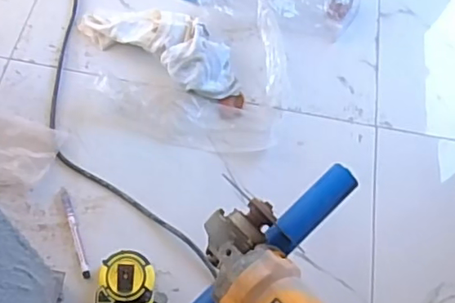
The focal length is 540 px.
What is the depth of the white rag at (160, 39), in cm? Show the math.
Edge pixels: (82, 18), (243, 101)
True size ≈ 29.7 cm
Size in the image = √((243 − 82)² + (101 − 18)²) = 181 px
Distance = focal length × true size / size in the image = 540 × 29.7 / 181 = 88.6 cm
